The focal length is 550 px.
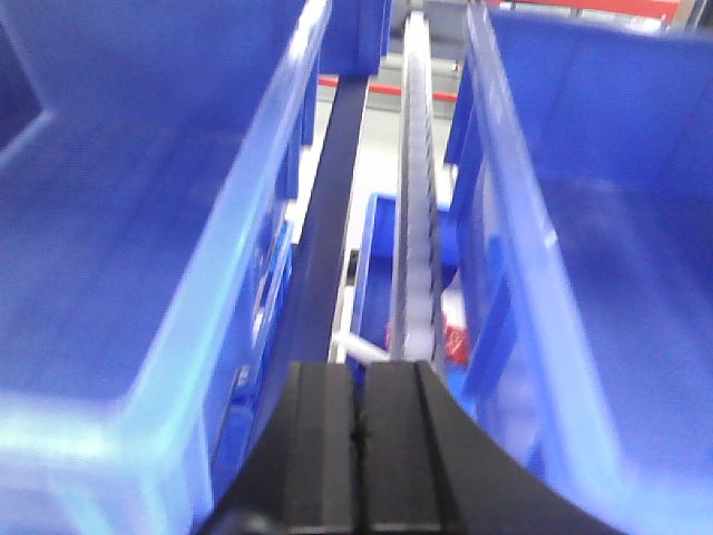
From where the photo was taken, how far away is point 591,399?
0.190 meters

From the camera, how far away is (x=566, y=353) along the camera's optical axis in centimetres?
20.5

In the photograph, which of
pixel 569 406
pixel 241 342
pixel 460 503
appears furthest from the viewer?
pixel 241 342

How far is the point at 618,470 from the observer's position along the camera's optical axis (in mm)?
171

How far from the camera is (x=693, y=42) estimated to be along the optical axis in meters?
0.511

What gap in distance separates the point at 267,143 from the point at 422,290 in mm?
233

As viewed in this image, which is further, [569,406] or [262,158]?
[262,158]

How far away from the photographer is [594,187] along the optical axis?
60.8 cm

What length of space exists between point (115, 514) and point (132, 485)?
0.093 feet

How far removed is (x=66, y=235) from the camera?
1.541 feet

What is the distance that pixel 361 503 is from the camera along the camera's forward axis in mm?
79

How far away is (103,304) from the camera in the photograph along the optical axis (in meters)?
0.417

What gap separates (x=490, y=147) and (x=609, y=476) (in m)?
0.201

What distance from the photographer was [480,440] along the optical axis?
0.287 ft

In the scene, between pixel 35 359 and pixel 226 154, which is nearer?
pixel 35 359

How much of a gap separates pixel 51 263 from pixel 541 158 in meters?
0.485

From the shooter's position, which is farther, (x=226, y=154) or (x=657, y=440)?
(x=226, y=154)

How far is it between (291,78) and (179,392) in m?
0.240

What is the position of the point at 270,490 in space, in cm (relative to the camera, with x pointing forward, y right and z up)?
(7.9, -1.2, -3.4)

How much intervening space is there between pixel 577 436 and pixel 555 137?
462 millimetres

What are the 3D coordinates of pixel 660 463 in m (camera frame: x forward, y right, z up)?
(0.369, 0.200, -0.141)

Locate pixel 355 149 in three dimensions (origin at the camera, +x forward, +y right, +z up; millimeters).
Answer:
(588, -2, 107)

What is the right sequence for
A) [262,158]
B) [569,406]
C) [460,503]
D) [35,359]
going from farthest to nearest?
[35,359] > [262,158] > [569,406] > [460,503]
